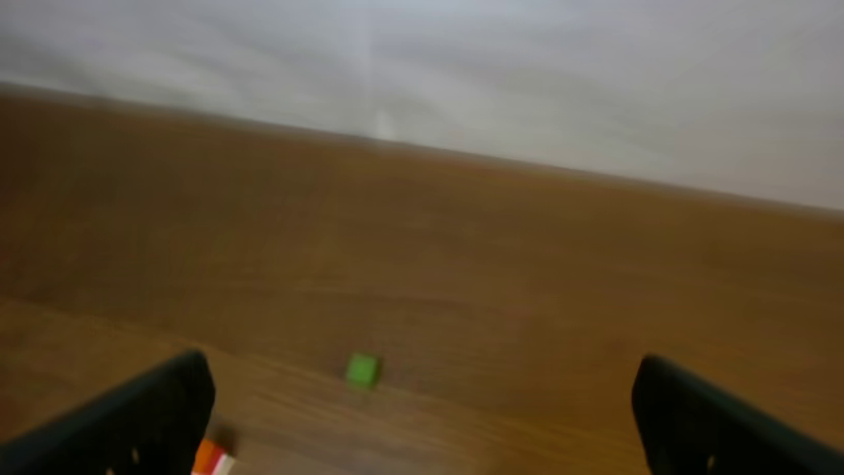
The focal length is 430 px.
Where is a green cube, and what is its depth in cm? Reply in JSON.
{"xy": [361, 371], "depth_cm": 45.7}
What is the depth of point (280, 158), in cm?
66.9
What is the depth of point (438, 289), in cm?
53.9
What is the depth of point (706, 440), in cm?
7.5
